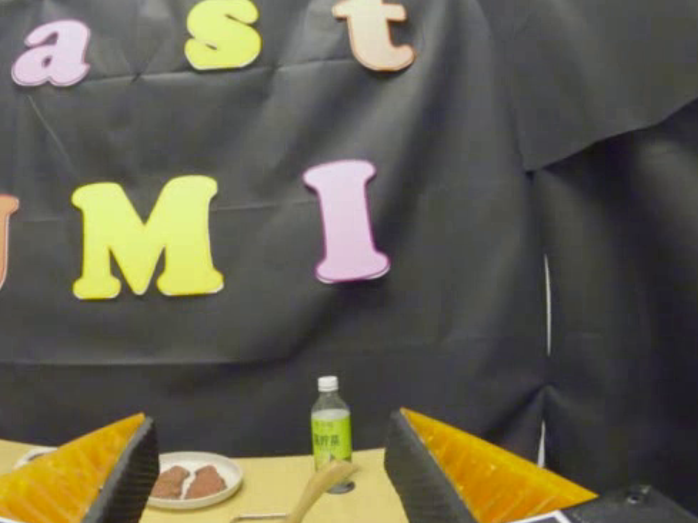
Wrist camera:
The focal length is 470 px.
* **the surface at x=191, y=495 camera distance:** 60.2 cm
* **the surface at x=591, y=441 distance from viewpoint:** 85.2 cm
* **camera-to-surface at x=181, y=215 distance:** 98.6 cm
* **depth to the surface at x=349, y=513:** 57.7 cm
